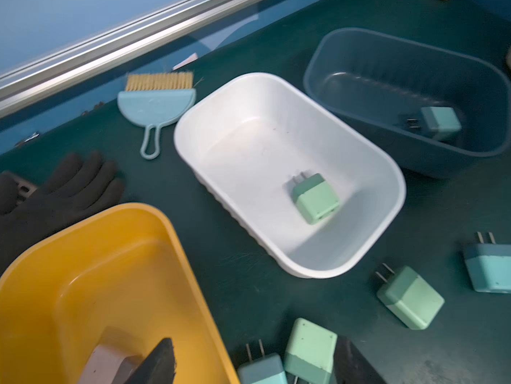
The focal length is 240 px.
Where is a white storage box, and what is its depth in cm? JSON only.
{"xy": [257, 134], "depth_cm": 34.3}
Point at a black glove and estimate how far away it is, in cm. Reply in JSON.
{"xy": [81, 190], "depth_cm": 29.4}
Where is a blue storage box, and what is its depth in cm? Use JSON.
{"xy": [375, 75], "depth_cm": 38.2}
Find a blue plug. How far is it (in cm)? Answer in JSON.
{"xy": [493, 261], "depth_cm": 24.9}
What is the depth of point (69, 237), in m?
0.23
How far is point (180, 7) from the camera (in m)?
0.35
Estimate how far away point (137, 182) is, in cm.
31.9
